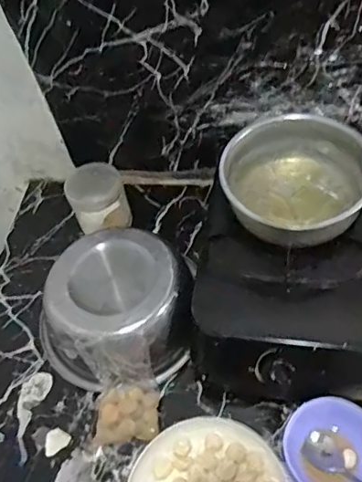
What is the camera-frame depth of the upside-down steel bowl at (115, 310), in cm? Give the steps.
Edge pixels: (100, 230), (99, 392)
Actual size across the view ≈ 23.1 cm
Size in the image = √((100 − 99)² + (392 − 230)²) = 162 px
Focal length ≈ 510 px
Distance = focal length × actual size / size in the image = 510 × 23.1 / 162 = 72.7 cm
